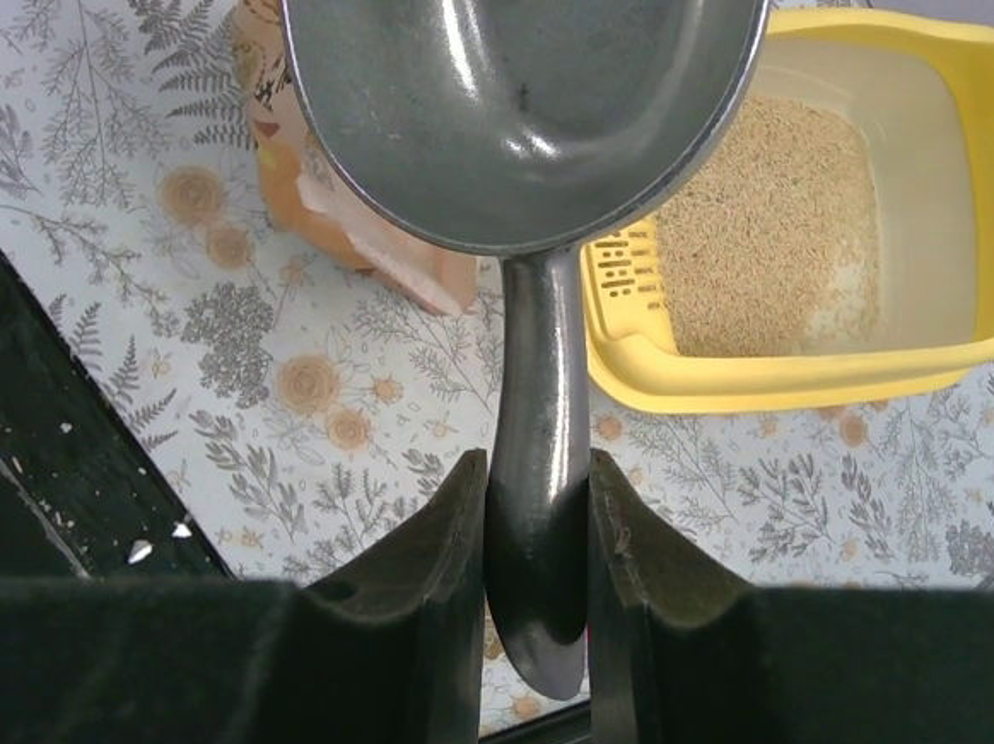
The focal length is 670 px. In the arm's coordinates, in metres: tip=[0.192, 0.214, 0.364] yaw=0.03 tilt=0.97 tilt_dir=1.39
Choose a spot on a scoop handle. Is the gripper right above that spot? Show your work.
Scoop handle: at (537, 495)
Going straight down, the gripper lands at: (540, 462)
Offset right in the image: about -0.009 m
Offset up in the image: about -0.005 m
Image right, in the arm's axes = (cos(yaw), sin(yaw)) = (cos(0.03), sin(0.03)) = (1.000, 0.030)
Image up, in the arm's axes = (-sin(yaw), cos(yaw)) = (-0.030, 1.000)
Move = offset right * image right + offset up * image up = -0.009 * (1.000, 0.030) + (-0.005) * (-0.030, 1.000) = (-0.009, -0.005) m
Goal = tip + move = (0.192, 0.214) + (-0.009, -0.005) = (0.183, 0.209) m
Distance to move = sqrt((-0.009)^2 + (-0.005)^2) = 0.010 m
Lined up (within 0.02 m)? 0.010 < 0.02, so yes
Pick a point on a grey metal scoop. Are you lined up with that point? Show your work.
Grey metal scoop: at (509, 104)
Going straight down, the gripper lands at: (540, 462)
Offset right in the image: about -0.015 m
Offset up in the image: about 0.065 m
Image right, in the arm's axes = (cos(yaw), sin(yaw)) = (cos(0.03), sin(0.03)) = (1.000, 0.030)
Image up, in the arm's axes = (-sin(yaw), cos(yaw)) = (-0.030, 1.000)
Move = offset right * image right + offset up * image up = -0.015 * (1.000, 0.030) + 0.065 * (-0.030, 1.000) = (-0.017, 0.065) m
Goal = tip + move = (0.192, 0.214) + (-0.017, 0.065) = (0.175, 0.279) m
Distance to move = sqrt((-0.017)^2 + 0.065^2) = 0.067 m
Lined up (within 0.02 m)? 0.067 >= 0.02, so no
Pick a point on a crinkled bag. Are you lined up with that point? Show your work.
Crinkled bag: at (304, 193)
Going straight down, the gripper lands at: (540, 462)
Offset right in the image: about -0.062 m
Offset up in the image: about 0.107 m
Image right, in the arm's axes = (cos(yaw), sin(yaw)) = (cos(0.03), sin(0.03)) = (1.000, 0.030)
Image up, in the arm's axes = (-sin(yaw), cos(yaw)) = (-0.030, 1.000)
Move = offset right * image right + offset up * image up = -0.062 * (1.000, 0.030) + 0.107 * (-0.030, 1.000) = (-0.065, 0.105) m
Goal = tip + move = (0.192, 0.214) + (-0.065, 0.105) = (0.127, 0.319) m
Distance to move = sqrt((-0.065)^2 + 0.105^2) = 0.123 m
Lined up (within 0.02 m)? 0.123 >= 0.02, so no
